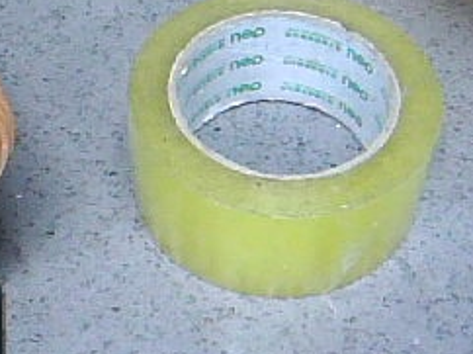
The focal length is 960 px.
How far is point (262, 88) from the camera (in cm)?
39.2
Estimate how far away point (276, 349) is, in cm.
32.0
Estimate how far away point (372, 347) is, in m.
0.324
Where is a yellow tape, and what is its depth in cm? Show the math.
Location: (257, 233)
Edge pixels: (131, 141), (434, 141)
Apparent size = 434 - 131 = 303 px
Physical size ~ 10.2 cm
Distance from the camera = focal length * physical size / apparent size = 960 * 10.2 / 303 = 32.3 cm
